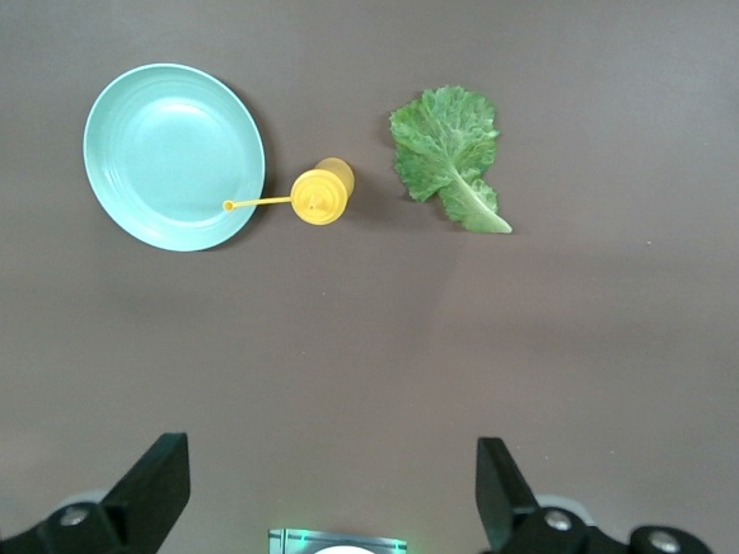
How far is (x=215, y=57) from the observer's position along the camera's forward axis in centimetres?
51.7

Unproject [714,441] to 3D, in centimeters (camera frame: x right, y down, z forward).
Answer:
(44.5, 21.3, 63.2)

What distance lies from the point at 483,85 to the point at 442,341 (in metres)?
0.30

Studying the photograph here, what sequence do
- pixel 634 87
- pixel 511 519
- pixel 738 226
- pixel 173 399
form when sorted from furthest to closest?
pixel 173 399
pixel 738 226
pixel 634 87
pixel 511 519

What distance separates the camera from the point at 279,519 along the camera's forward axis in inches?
27.45

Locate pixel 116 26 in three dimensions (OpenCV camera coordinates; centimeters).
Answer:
(-26.8, -26.6, 51.1)

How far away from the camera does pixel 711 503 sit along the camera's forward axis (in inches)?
26.01

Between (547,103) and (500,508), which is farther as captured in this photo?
(547,103)

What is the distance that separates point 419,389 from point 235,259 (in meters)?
0.28

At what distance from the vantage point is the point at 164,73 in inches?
19.96

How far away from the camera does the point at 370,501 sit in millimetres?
681

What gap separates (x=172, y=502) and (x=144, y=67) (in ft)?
1.60

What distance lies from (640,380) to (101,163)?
68.7 centimetres

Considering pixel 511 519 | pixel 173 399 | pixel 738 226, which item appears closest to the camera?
pixel 511 519

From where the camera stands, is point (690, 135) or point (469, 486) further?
point (469, 486)

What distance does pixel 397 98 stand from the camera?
0.52m

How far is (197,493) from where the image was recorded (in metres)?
0.69

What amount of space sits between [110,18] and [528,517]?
1.974 ft

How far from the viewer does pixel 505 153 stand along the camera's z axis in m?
0.54

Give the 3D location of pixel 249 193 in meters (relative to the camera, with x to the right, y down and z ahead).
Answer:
(-0.132, -0.092, 0.543)

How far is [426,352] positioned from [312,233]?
203 mm

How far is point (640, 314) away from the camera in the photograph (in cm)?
58.4

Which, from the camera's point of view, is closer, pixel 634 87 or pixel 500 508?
pixel 500 508
